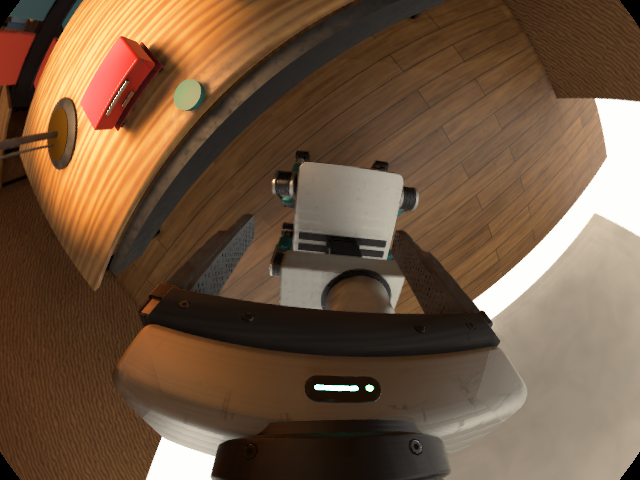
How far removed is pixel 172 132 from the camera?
22.69 inches

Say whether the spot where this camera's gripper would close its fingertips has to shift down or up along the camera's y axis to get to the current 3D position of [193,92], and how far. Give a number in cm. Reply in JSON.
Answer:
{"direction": "up", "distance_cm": 42.4}

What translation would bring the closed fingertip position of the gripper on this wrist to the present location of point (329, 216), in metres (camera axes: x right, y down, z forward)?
(0.028, -0.074, 0.576)

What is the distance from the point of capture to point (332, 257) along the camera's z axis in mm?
520

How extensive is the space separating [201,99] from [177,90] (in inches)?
3.66

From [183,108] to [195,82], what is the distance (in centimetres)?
8.6

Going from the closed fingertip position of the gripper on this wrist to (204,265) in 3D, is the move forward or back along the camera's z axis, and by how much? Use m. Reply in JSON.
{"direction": "back", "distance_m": 0.094}

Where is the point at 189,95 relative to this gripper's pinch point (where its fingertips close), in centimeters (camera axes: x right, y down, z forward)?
(-38.7, -41.8, 30.2)

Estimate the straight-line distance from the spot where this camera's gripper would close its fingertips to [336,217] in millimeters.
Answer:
584

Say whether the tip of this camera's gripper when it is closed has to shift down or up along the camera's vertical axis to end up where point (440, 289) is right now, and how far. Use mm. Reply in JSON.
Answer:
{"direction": "down", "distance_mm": 34}

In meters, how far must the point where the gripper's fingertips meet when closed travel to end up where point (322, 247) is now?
0.62

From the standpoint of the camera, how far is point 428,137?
1251 millimetres

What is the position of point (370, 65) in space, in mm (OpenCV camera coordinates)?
(302, -1043, 1086)

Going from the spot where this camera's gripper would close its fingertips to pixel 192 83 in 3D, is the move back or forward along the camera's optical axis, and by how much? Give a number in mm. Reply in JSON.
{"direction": "forward", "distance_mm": 288}

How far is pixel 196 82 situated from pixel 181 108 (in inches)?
3.54

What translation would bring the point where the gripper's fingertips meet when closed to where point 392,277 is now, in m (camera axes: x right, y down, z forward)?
(0.150, 0.085, 0.264)

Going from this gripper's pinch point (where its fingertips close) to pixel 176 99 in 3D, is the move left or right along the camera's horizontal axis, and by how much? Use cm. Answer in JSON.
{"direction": "left", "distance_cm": 43.6}

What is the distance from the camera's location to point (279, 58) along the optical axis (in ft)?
1.77

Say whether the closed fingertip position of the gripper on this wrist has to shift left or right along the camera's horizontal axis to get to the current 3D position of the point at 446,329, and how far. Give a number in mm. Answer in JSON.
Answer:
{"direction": "right", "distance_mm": 42}

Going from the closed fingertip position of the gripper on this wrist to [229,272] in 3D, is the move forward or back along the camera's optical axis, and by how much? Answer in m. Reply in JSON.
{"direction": "back", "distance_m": 0.062}
